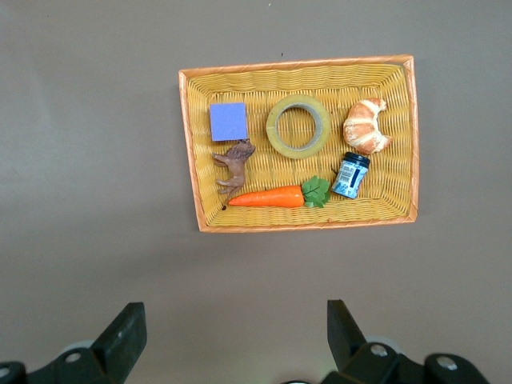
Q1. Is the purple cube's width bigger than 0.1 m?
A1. No.

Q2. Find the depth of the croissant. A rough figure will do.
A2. 0.54 m.

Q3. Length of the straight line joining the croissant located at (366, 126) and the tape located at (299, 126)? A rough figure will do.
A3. 0.12 m.

